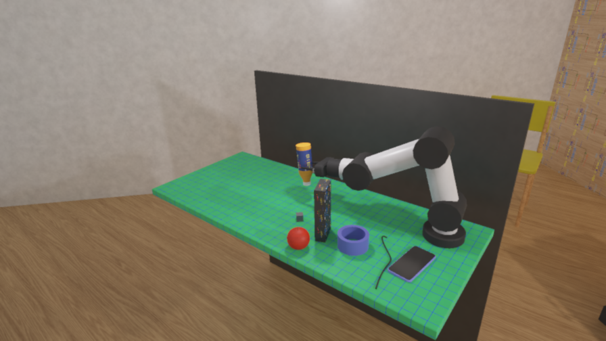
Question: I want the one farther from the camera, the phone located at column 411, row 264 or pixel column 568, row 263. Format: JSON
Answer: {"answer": "pixel column 568, row 263"}

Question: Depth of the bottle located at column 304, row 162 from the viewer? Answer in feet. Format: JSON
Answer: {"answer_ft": 4.4}

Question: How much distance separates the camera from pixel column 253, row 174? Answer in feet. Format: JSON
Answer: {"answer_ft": 5.5}

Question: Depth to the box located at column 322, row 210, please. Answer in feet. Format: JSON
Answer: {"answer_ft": 3.8}

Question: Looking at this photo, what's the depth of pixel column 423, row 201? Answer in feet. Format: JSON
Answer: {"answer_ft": 5.0}

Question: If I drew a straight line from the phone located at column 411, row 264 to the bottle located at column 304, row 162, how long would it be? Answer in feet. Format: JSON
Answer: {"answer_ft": 1.7}

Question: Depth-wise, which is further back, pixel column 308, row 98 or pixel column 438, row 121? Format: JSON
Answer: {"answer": "pixel column 308, row 98"}

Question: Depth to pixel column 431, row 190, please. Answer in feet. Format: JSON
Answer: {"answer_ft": 3.7}

